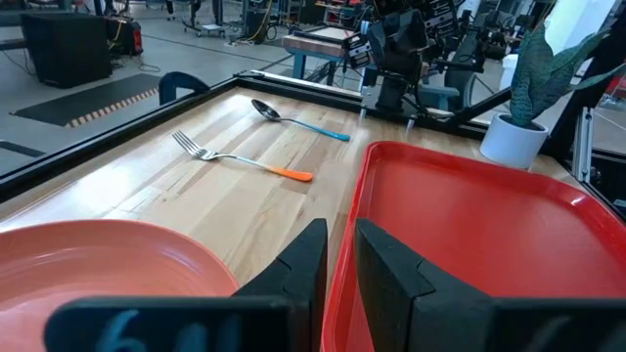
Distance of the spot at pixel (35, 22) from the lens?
104.9 in.

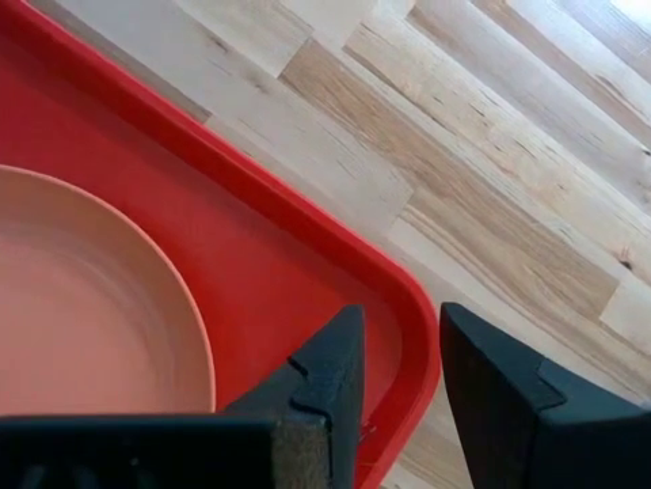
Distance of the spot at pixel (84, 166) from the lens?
11.1 in.

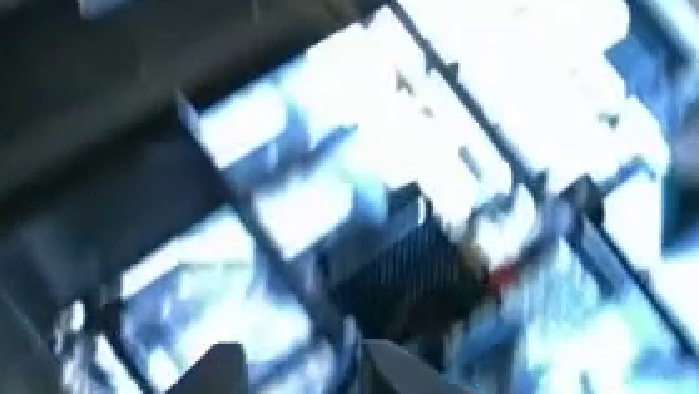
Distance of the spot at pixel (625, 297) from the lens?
141.0 in.

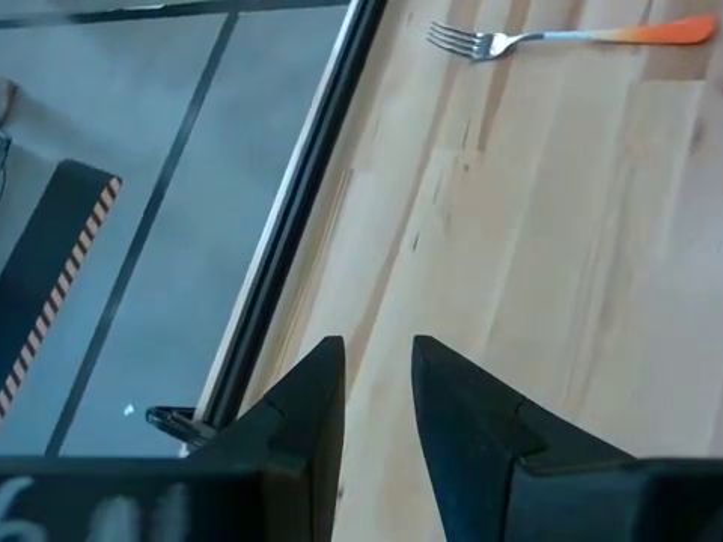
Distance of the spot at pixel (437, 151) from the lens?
16.3 in.

